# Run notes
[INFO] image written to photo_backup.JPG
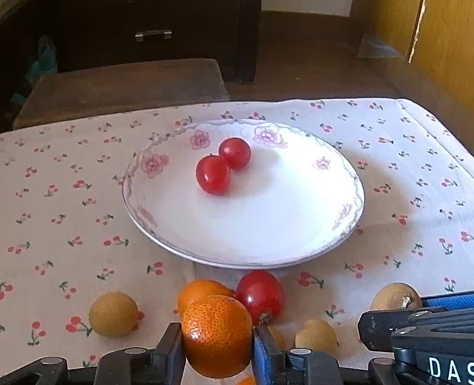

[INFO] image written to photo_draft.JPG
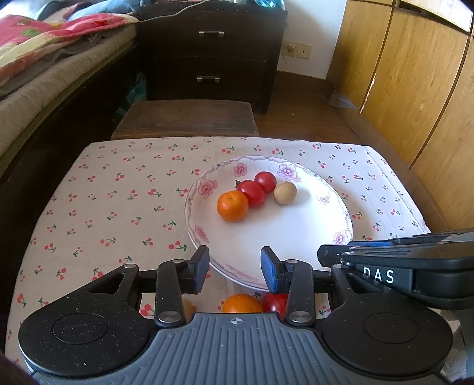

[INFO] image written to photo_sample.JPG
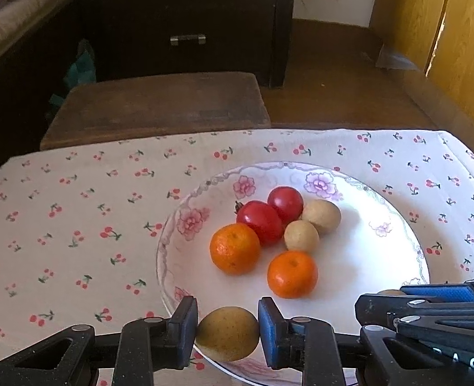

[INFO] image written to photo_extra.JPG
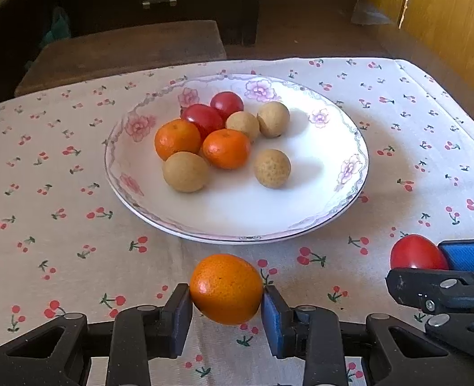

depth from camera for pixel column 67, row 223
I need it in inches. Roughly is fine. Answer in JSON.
{"answer_in": 9}
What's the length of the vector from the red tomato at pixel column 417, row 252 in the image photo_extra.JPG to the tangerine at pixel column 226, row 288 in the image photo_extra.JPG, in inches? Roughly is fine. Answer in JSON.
{"answer_in": 4}
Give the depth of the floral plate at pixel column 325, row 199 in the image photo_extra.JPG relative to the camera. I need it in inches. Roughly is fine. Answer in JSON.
{"answer_in": 9}
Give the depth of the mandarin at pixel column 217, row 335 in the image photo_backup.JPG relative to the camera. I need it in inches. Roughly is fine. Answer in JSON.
{"answer_in": 5}
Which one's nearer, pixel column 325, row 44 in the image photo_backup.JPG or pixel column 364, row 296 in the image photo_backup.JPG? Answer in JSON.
{"answer": "pixel column 364, row 296 in the image photo_backup.JPG"}
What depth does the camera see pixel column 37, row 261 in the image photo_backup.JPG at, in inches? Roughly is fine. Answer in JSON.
{"answer_in": 10}
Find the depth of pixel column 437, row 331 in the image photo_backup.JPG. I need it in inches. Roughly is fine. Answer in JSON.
{"answer_in": 4}
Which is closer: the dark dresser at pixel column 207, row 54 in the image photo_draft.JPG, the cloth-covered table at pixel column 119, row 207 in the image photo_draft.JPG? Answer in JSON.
{"answer": "cloth-covered table"}
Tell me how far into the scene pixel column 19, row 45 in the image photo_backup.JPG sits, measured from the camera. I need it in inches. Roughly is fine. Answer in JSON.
{"answer_in": 27}
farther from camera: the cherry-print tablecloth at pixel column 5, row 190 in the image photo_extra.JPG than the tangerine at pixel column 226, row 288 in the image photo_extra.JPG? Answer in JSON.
{"answer": true}
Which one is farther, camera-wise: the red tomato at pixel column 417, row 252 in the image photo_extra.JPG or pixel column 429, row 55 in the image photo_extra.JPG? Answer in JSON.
{"answer": "pixel column 429, row 55 in the image photo_extra.JPG"}
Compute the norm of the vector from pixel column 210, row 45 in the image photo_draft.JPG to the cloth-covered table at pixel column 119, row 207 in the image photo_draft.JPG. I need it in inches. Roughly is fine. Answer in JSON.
{"answer_in": 30}
